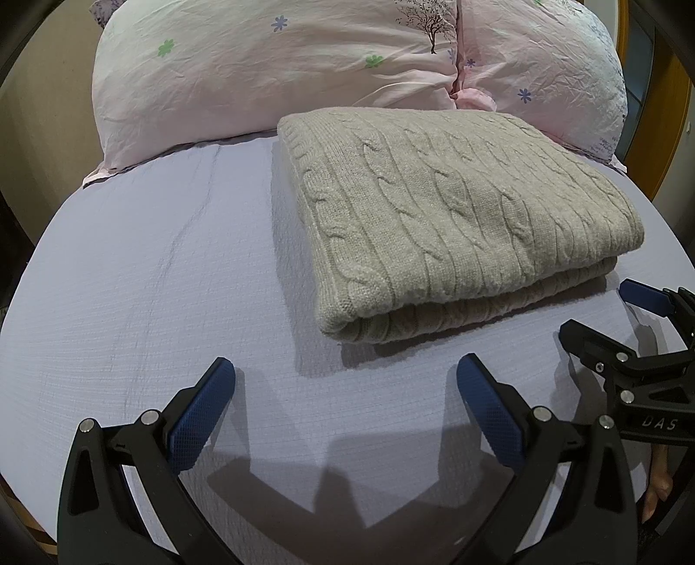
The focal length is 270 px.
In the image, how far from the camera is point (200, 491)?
7.6cm

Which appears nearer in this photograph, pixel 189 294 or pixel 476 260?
pixel 476 260

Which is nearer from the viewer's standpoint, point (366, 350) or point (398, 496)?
point (398, 496)

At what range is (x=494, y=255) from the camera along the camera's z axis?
0.097m

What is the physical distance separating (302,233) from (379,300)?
0.099m

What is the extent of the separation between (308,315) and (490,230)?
9.5cm

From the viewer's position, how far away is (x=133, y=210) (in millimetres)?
194

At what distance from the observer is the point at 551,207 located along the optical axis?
0.100m

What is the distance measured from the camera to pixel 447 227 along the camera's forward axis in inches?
3.85

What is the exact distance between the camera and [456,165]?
0.111 m

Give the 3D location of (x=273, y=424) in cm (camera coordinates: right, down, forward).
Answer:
(-2.9, 5.9, 9.9)

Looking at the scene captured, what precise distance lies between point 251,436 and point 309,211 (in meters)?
0.097

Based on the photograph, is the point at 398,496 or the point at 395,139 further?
the point at 395,139

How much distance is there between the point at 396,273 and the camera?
0.084m

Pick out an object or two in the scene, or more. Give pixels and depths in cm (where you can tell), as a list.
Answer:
- lavender bed sheet (151, 270): 15.0 cm
- beige cable-knit sweater (451, 217)

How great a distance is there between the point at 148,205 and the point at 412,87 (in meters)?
0.315

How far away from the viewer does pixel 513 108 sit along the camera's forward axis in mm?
280

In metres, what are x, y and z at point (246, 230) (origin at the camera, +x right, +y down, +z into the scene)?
(-0.064, -0.037, 0.169)
